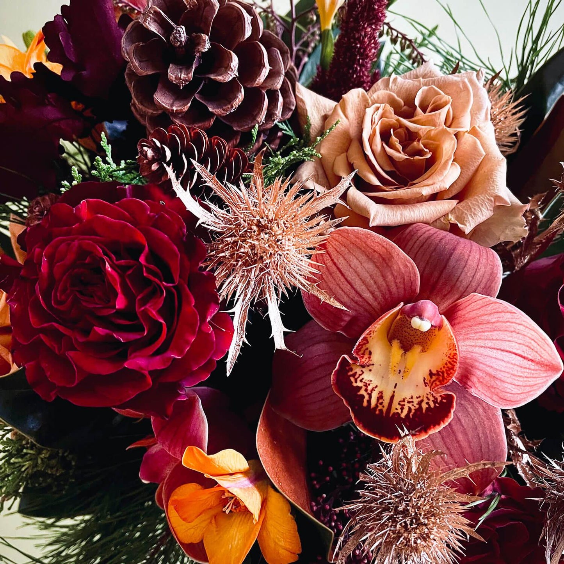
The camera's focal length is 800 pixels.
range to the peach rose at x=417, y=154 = 30 cm.
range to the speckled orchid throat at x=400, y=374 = 28 cm.
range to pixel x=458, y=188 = 29 cm.
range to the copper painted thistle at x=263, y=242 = 24 cm.
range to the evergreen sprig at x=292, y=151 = 29 cm.
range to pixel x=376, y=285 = 27 cm.
